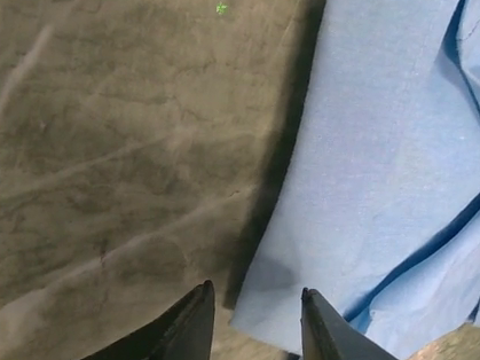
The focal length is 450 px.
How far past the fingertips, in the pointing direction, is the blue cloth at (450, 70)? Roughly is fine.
7 centimetres
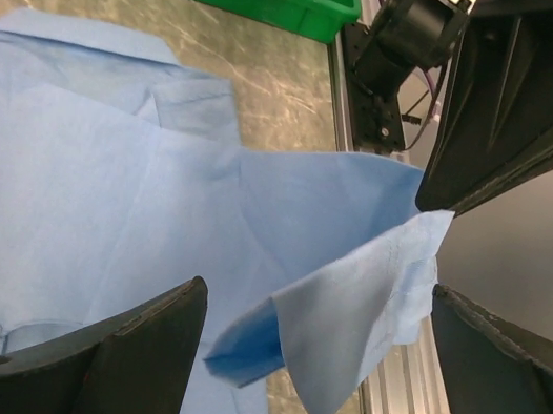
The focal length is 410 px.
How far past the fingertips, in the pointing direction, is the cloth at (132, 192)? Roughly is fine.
17 centimetres
